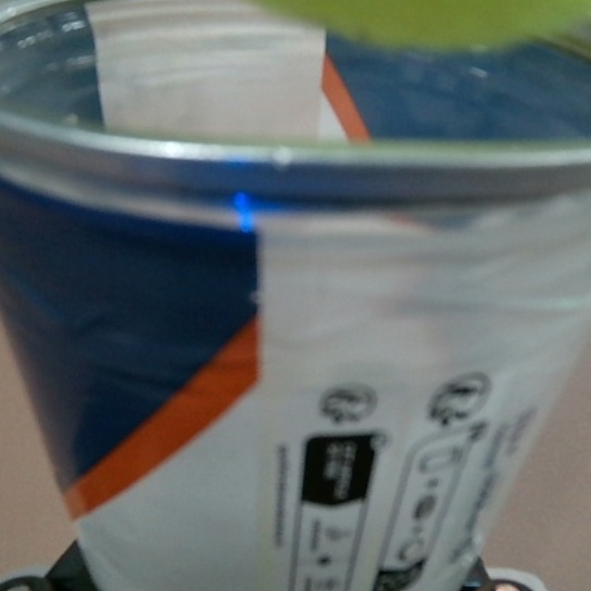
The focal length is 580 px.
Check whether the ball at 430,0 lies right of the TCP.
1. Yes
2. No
1.
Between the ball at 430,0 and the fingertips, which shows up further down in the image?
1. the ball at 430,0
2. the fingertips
2.
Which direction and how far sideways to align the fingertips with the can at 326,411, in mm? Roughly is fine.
Right 12 millimeters.
